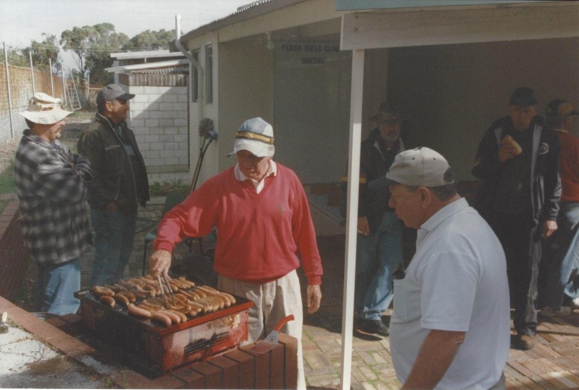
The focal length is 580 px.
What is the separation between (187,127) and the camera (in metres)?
13.7

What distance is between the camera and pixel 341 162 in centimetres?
768

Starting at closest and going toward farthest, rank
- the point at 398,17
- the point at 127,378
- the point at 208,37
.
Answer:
the point at 127,378 → the point at 398,17 → the point at 208,37

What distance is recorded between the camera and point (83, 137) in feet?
16.5

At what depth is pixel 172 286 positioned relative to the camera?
127 inches

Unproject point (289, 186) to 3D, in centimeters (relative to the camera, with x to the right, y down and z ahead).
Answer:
(0, -5, 352)

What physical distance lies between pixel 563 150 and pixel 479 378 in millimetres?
3554

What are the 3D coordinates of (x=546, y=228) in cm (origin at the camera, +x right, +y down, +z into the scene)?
(212, 28, 477)

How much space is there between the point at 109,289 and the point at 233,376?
0.86 metres

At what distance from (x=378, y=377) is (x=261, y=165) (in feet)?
6.58

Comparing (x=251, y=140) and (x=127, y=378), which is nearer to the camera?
(x=127, y=378)

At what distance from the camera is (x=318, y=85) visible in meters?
7.48

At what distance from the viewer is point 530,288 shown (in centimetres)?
486

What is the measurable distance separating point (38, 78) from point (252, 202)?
13999 mm

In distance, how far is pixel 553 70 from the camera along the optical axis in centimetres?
738

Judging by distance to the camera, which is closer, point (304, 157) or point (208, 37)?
point (304, 157)

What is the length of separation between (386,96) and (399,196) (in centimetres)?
518

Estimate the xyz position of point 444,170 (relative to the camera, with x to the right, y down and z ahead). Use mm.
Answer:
(587, -94, 2203)

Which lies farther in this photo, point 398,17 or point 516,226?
point 516,226

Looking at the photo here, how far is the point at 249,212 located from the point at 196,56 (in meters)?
7.90

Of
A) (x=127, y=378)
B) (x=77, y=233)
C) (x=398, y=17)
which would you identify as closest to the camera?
(x=127, y=378)

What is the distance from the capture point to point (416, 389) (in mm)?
2113

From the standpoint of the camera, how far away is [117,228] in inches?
207
